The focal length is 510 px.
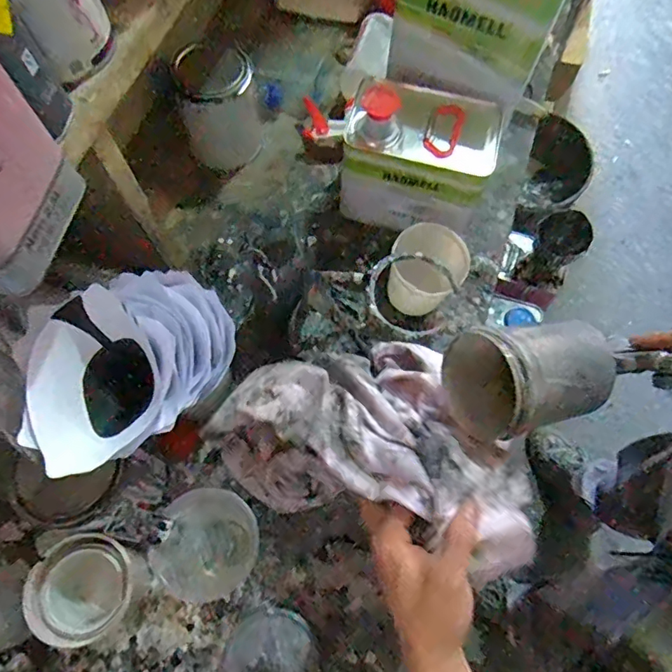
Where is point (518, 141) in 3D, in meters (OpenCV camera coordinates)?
(0.288, -0.306, 0.799)

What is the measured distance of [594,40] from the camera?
5.435 ft

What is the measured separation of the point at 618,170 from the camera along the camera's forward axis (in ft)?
5.196

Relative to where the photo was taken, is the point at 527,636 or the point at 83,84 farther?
the point at 527,636

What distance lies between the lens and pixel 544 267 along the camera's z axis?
863 mm

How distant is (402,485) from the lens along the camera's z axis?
391 millimetres

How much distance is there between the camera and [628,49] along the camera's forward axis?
1.705 m

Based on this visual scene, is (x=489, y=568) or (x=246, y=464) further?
(x=246, y=464)

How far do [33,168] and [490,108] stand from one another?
19.03 inches

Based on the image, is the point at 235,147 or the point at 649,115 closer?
the point at 235,147

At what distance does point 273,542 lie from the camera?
0.555m

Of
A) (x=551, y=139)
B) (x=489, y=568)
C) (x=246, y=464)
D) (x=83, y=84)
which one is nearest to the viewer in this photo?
(x=489, y=568)

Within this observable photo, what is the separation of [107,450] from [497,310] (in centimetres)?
64.5

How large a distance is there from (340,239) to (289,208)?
8.4 cm

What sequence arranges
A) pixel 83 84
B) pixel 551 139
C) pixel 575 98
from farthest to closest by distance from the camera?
pixel 575 98
pixel 551 139
pixel 83 84

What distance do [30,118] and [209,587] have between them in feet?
1.494

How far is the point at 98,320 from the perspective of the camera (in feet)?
1.414

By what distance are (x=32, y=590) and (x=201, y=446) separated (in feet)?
0.665

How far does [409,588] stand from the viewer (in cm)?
36.4

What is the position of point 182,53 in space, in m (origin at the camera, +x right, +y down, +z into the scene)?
(-0.196, -0.362, 0.648)

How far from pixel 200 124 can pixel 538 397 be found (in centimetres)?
57.0

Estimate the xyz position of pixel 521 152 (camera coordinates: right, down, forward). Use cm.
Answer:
(29.3, -29.1, 80.1)

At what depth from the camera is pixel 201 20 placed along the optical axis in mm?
639
